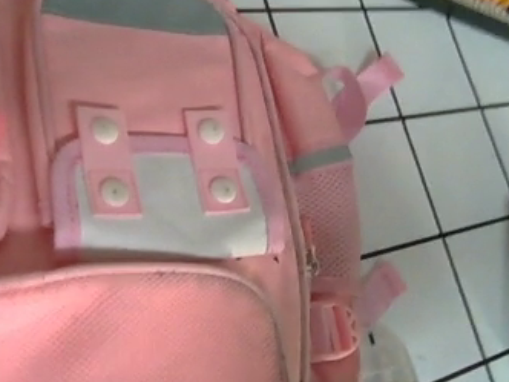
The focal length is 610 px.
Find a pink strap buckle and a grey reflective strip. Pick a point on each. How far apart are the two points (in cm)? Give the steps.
Pink strap buckle: at (105, 143), depth ≈ 29.2 cm
Grey reflective strip: at (105, 0), depth ≈ 33.2 cm
Difference in the image plane ≈ 8.2 cm
Depth difference = 33.2 - 29.2 = 4.0 cm
Total distance = √(difference in the image plane² + depth difference²) = √(8.2² + 4.0²) = 9.1 cm
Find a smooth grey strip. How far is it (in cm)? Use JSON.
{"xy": [319, 158], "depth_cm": 37.3}
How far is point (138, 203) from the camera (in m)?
0.285
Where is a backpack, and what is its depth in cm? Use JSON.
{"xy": [29, 192], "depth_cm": 27.8}
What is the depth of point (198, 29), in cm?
35.3
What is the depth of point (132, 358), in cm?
25.5
